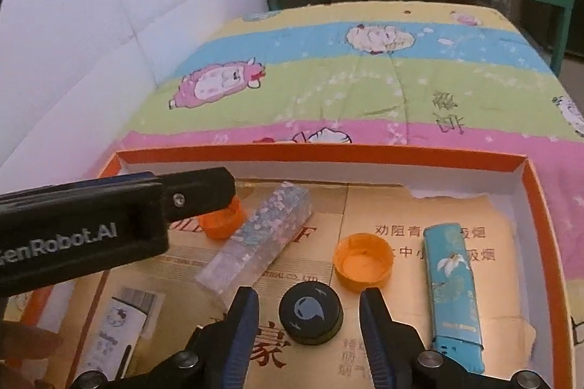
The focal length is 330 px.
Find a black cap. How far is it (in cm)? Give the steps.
Pixel: (310, 308)
Edge pixels: (283, 326), (339, 299)
Apparent size = √((339 - 283)² + (326 - 299)²) = 62 px
Real size ≈ 2.8 cm
Depth = focal length · real size / apparent size = 330 · 2.8 / 62 = 14.9 cm
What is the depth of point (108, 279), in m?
0.19
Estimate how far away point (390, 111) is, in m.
0.26
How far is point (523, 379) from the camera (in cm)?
6.3
